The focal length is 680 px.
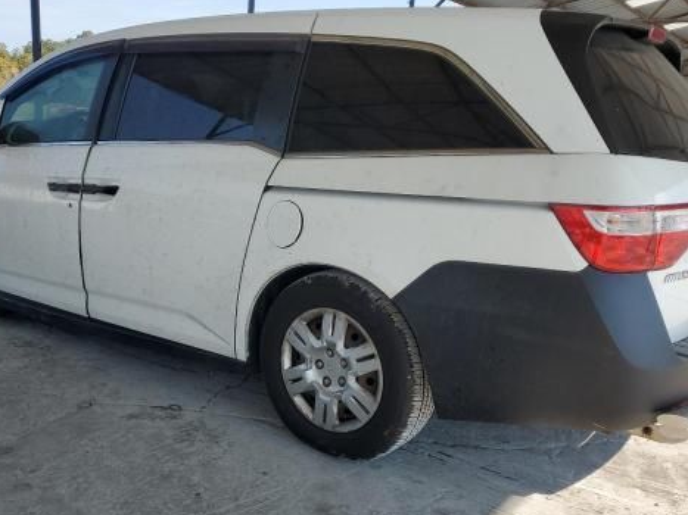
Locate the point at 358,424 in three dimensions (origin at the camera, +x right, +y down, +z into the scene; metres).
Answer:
(0.06, 0.66, 2.67)

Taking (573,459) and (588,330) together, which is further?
(573,459)

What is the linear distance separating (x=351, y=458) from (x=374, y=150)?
1.23 m

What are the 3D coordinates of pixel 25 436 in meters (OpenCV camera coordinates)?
(-1.34, 0.75, 2.78)

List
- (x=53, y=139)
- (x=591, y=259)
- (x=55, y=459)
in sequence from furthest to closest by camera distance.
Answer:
(x=53, y=139) → (x=55, y=459) → (x=591, y=259)

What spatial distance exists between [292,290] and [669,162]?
4.66ft

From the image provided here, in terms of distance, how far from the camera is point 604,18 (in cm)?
241

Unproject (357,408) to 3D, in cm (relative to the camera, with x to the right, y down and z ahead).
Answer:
(5, 59, 265)

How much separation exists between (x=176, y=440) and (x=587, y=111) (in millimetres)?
2041

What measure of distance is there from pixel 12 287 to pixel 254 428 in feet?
5.97

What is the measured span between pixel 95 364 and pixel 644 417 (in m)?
2.71

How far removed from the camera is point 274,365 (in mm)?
2846

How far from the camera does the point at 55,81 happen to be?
365cm

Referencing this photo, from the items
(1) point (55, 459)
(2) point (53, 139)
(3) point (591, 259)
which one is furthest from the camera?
(2) point (53, 139)

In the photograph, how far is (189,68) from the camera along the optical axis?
3.12 meters

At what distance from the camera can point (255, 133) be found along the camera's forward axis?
9.31 feet

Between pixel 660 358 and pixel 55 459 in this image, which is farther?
pixel 55 459

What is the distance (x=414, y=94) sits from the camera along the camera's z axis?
2.48 meters

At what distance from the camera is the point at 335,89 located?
2.68 metres

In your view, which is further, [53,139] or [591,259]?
[53,139]

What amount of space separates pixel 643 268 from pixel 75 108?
2.81 meters

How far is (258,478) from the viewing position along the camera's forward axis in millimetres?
2591

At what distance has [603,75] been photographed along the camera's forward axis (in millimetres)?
2278
